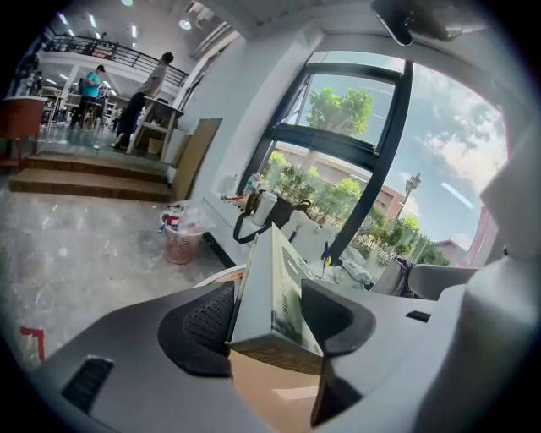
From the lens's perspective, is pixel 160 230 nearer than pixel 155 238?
Yes

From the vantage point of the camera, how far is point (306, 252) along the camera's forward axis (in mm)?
562

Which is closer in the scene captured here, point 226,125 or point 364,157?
point 364,157

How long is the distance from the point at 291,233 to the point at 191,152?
4.619 ft

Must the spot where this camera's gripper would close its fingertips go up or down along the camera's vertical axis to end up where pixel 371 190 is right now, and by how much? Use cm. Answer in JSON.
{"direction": "up", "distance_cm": 19.6}

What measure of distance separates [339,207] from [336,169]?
265mm

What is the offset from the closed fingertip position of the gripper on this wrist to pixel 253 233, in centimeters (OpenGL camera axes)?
(-8.1, -2.9, -52.0)

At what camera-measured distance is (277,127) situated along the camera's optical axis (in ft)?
3.11

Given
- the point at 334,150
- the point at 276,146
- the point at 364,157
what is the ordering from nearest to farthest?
the point at 364,157, the point at 334,150, the point at 276,146

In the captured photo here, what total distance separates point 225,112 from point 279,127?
523mm

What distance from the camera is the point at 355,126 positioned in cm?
68.2

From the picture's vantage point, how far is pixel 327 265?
62.9 cm

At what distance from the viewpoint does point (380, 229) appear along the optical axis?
0.63 m

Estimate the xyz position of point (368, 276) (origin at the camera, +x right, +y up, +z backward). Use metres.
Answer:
(0.480, -0.284, -0.483)

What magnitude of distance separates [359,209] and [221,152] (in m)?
1.02

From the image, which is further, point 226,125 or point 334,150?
point 226,125

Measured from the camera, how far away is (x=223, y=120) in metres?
0.94

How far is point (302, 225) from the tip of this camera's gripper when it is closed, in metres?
0.49

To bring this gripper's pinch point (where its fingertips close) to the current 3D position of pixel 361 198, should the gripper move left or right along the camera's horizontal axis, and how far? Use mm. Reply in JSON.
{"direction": "right", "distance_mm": 497}

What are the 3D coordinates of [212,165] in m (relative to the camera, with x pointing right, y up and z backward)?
(-0.454, 0.428, -0.962)

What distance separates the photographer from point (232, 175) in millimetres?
992

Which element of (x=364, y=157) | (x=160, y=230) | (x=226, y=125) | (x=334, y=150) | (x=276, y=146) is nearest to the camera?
(x=160, y=230)

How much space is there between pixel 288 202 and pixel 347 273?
20.13 inches

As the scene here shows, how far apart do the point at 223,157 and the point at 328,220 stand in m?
0.87

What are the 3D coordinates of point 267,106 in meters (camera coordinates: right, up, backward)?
(-0.003, 0.904, -0.857)

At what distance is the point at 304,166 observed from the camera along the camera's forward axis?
93.1 cm

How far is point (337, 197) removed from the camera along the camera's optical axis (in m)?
0.78
